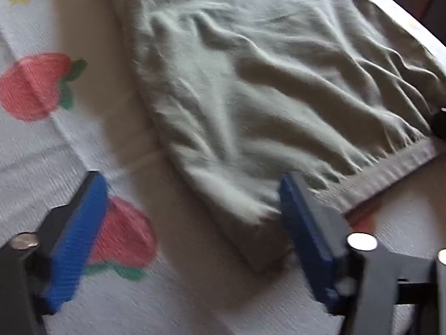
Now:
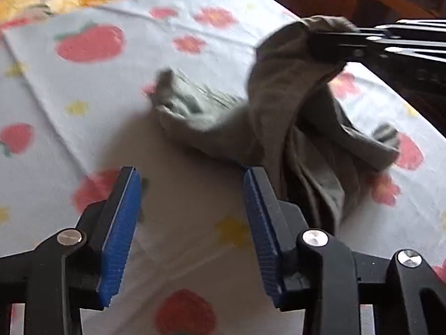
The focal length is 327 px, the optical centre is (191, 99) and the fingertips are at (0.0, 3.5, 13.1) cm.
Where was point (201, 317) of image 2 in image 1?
[137, 240]
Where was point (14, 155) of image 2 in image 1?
out of view
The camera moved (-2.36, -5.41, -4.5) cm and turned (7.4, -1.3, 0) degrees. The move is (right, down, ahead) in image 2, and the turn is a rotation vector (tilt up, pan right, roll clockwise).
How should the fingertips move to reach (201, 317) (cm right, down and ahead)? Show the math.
Match in image 1: (137, 240)
Lens distortion: too large to triangulate
Estimated depth: about 15.5 cm
Right of the camera: about 0.6 cm
Down from the camera: about 12.2 cm
From the fingertips = (right, down, depth) - fingertips = (0.6, 12.2, 15.5) - (0.0, 3.5, 13.1) = (0.6, 8.7, 2.4) cm
Is that point where the fingertips would close? no
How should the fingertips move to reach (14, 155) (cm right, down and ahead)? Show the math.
Match in image 1: out of view, so can't triangulate
Estimated depth: about 22.2 cm
Right of the camera: about -13.5 cm
Down from the camera: about 4.2 cm
From the fingertips = (right, down, depth) - fingertips = (-13.5, 4.2, 22.2) - (0.0, 3.5, 13.1) = (-13.5, 0.7, 9.1) cm
Is that point where the fingertips would close? no
